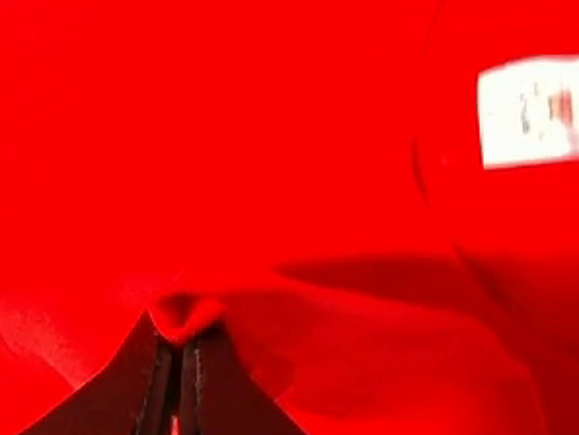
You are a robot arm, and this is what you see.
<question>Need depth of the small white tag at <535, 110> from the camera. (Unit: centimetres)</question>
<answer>21.9 cm</answer>
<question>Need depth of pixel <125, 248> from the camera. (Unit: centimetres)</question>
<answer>30.3 cm</answer>
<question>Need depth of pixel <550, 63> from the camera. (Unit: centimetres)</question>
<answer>21.5 cm</answer>
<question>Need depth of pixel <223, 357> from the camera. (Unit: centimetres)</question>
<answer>11.1 cm</answer>
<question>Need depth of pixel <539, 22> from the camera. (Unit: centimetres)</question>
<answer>21.5 cm</answer>
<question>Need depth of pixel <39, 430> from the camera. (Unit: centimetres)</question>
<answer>8.3 cm</answer>
